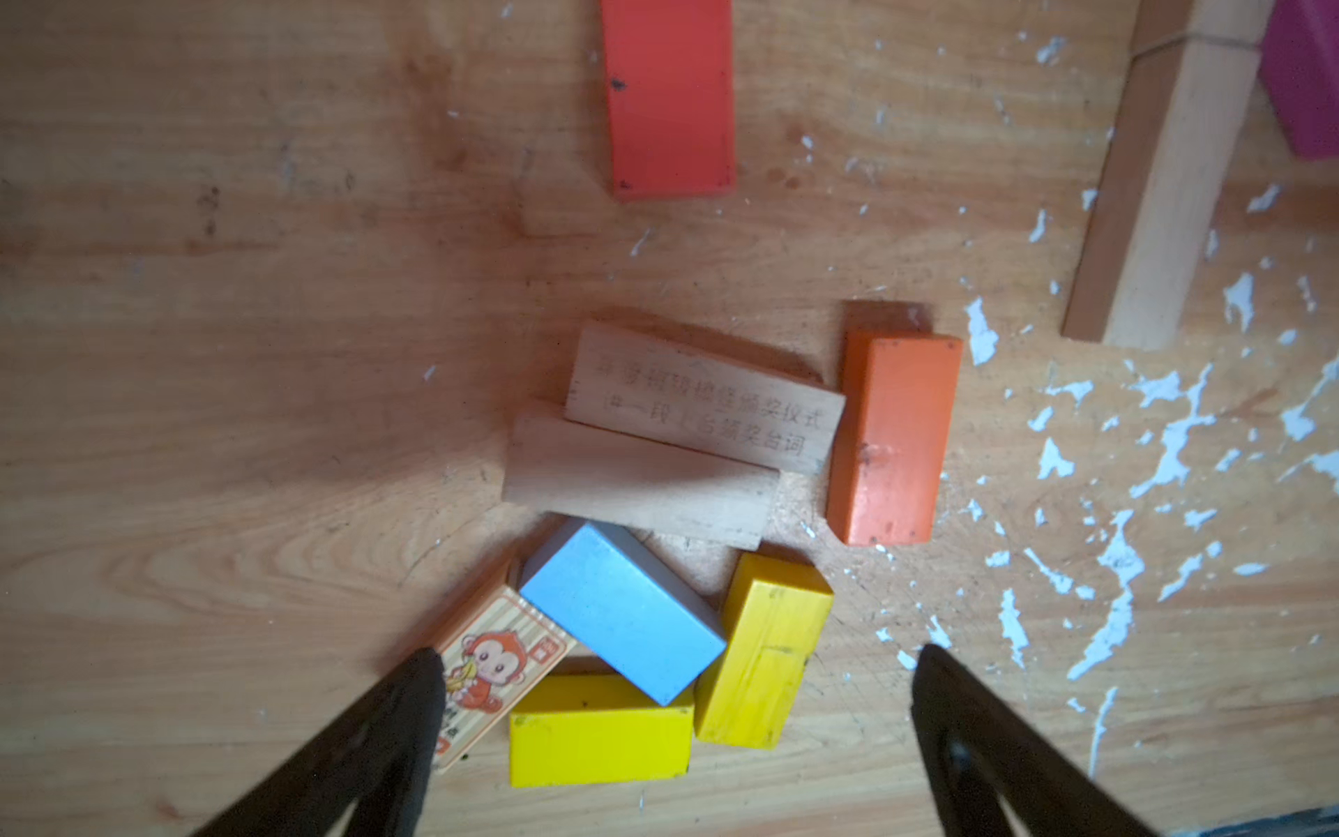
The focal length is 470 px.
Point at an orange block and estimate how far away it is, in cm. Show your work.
Position in the image: (894, 434)
Edge pixels: (878, 543), (906, 333)
Span in the image = √((906 − 878)² + (543 − 333)²) = 212 px
True span ≈ 6.0 cm
Depth = focal length × true span / span in the image = 470 × 6.0 / 212 = 13.3 cm
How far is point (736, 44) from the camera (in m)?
0.120
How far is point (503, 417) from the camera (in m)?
0.135
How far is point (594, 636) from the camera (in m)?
0.140
